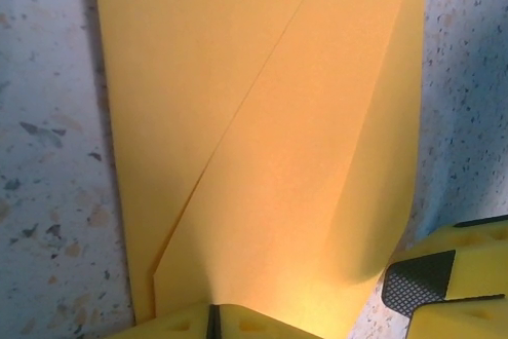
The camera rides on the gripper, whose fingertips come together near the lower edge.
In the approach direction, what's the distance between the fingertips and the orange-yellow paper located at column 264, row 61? 0.7 inches ahead.
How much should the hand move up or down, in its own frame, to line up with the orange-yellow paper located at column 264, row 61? It's 2.2 inches up in the gripper's frame.
